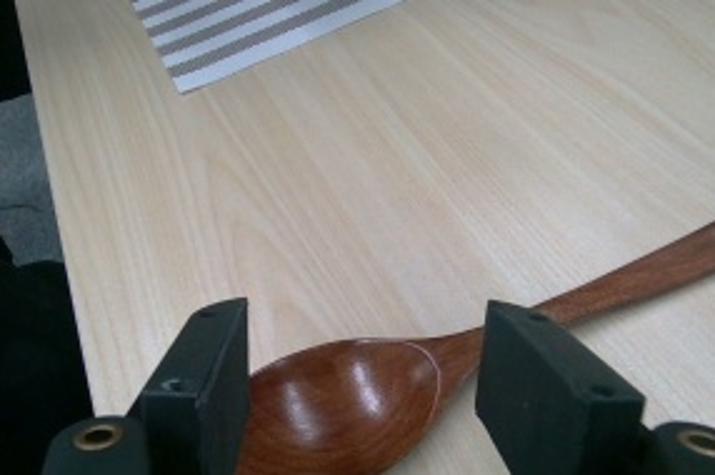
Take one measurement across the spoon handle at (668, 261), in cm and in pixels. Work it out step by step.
Real span ~ 1.2 cm
Edge pixels: (663, 248), (679, 284)
Span in pixels = sqrt((679 - 663)**2 + (284 - 248)**2) = 39 px
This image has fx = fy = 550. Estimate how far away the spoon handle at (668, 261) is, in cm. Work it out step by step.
Distance = focal length * real span / span in pixels = 550 * 1.2 / 39 = 16.9 cm
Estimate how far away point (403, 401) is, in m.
0.146
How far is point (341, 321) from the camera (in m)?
0.177
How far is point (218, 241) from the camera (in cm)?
20.6
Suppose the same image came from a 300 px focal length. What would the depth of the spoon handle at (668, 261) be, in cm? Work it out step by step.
Distance = focal length * real span / span in pixels = 300 * 1.2 / 39 = 9.2 cm
